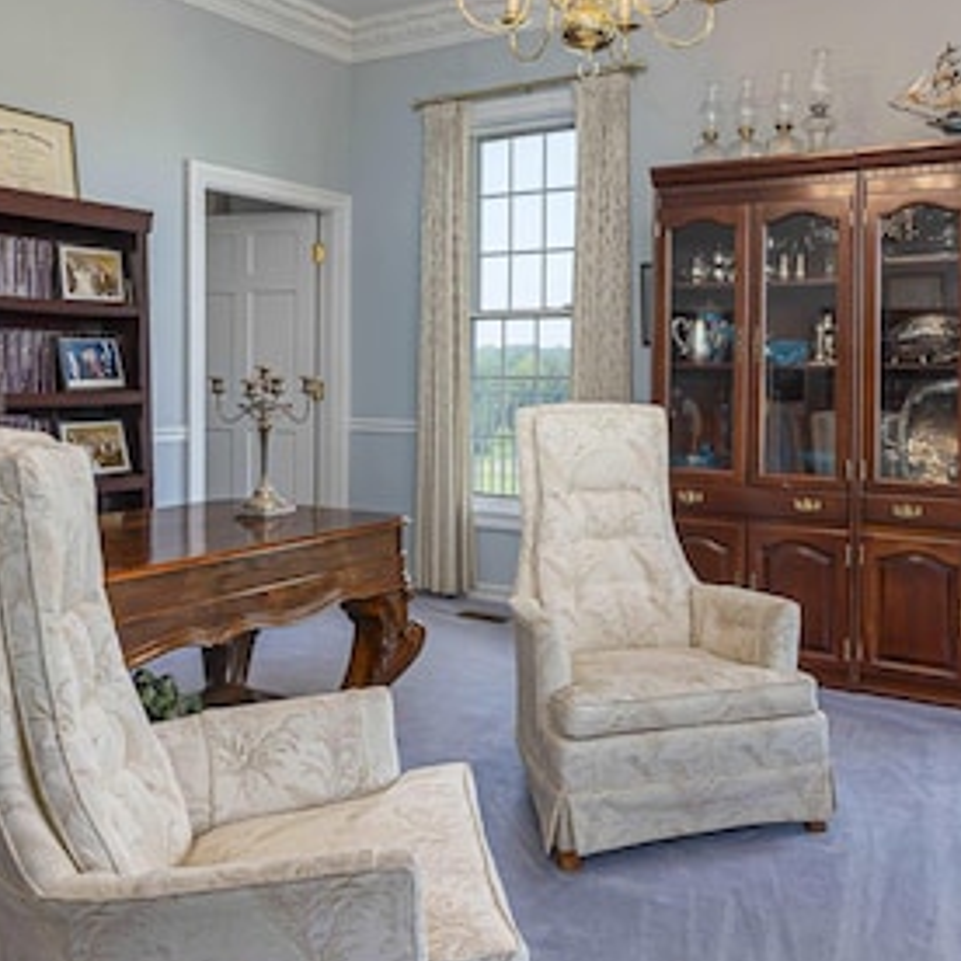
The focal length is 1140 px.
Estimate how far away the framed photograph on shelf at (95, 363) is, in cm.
451.2
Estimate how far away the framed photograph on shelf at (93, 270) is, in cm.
452.0
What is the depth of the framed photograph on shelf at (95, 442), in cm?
451.6
